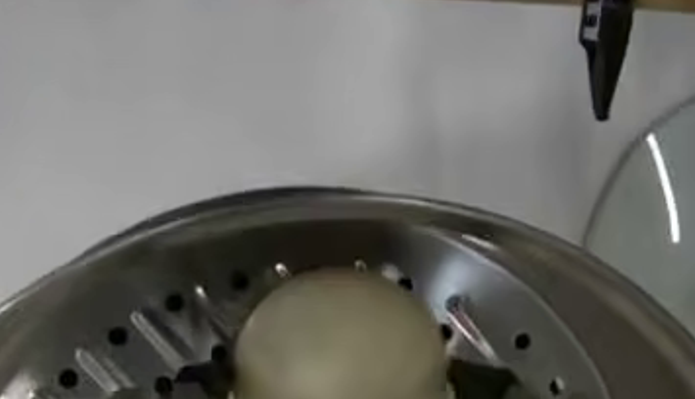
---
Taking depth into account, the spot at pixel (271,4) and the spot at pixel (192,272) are 21.3cm apart.
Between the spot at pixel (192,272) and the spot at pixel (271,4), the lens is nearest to the spot at pixel (192,272).
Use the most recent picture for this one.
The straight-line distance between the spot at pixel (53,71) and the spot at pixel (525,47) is 28.6cm.
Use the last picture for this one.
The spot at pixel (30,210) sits 34.9cm from the camera.
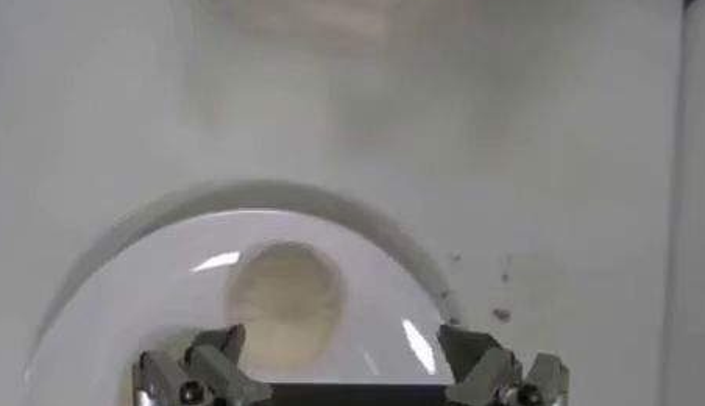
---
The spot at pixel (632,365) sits 43.1cm from the camera.
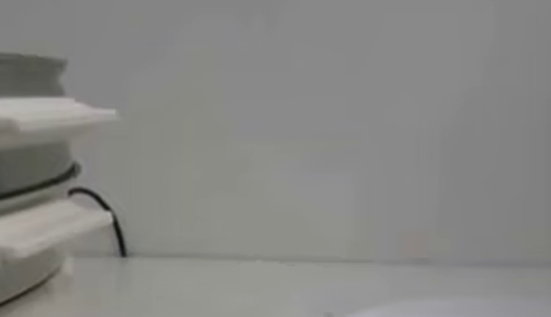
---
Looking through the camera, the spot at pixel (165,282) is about 59.9cm away.
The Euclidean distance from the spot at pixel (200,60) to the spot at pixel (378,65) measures 19.6cm.
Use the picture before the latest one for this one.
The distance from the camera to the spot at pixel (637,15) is 46.4cm.
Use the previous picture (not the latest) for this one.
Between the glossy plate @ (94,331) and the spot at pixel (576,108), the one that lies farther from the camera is the spot at pixel (576,108).
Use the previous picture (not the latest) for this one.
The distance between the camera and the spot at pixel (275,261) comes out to 35.6cm.
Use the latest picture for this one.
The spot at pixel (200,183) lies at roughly 65.8cm from the camera.
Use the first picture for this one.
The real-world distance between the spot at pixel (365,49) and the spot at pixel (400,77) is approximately 2.7cm.
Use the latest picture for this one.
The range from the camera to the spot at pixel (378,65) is 59.6cm.
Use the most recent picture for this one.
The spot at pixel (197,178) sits 65.8cm from the camera.
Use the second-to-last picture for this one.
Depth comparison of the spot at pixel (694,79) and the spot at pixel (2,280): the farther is the spot at pixel (694,79).
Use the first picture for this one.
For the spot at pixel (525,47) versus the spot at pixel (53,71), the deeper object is the spot at pixel (525,47).
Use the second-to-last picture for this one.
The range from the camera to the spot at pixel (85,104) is 36.2cm.
